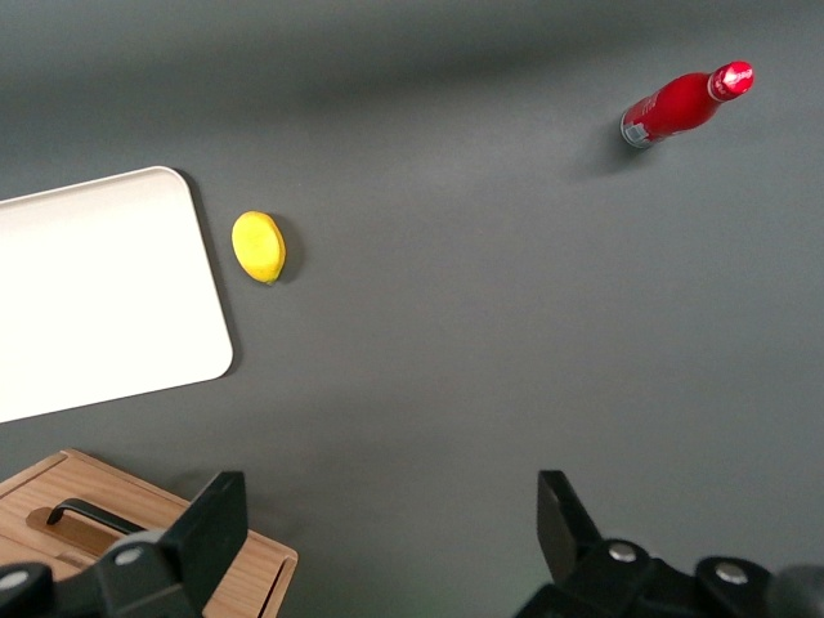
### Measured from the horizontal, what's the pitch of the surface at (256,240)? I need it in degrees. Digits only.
5

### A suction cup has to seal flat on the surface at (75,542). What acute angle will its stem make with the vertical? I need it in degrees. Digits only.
87

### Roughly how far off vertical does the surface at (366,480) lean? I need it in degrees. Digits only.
90

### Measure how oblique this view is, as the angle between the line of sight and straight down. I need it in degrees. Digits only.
9

